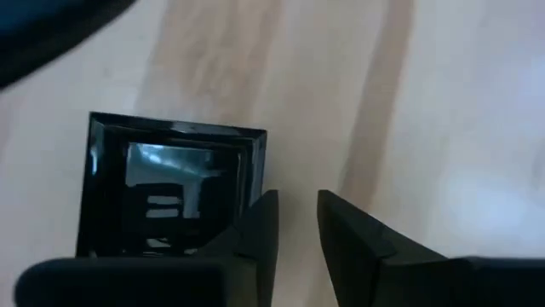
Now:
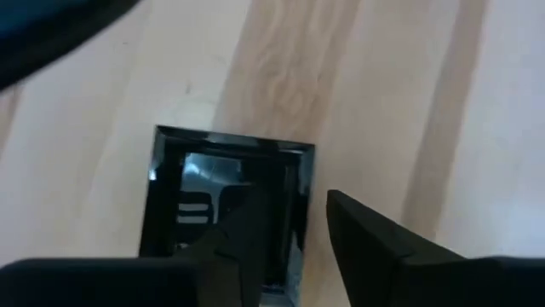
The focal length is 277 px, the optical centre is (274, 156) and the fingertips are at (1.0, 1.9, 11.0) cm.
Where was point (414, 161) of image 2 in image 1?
[348, 145]
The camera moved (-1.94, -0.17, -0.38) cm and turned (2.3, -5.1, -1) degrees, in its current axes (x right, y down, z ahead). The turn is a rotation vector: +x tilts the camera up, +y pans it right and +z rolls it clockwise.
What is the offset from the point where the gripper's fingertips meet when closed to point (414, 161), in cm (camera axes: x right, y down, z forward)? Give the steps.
Match in image 1: (348, 145)
Lens distortion: small
With the camera's turn undone = (348, 145) rotated by (-2.3, 5.1, 1) degrees = (375, 158)
Disparity in x = 375 - 414 = -39 px
Pixels from centre = 375 - 274 = 101 px
Depth = (focal length × move right - pixels from centre × move ahead) / disparity = (277 × (-1.94) - 101 × (-0.38)) / (-39) = (-537.38 - (-38.38)) / (-39) = -499 / (-39) = 12.8 cm
Right of the camera = (x - centre x) × depth / focal length = (414 - 274) × 12.8 / 277 = 6.5 cm
Down from the camera = (y - centre y) × depth / focal length = (161 - 156) × 12.8 / 277 = 0.2 cm
From the fingertips = (right, down, depth) - fingertips = (6.5, 0.2, 12.8) - (1.0, 1.9, 11.0) = (5.5, -1.7, 1.8) cm
Between the fingers? no
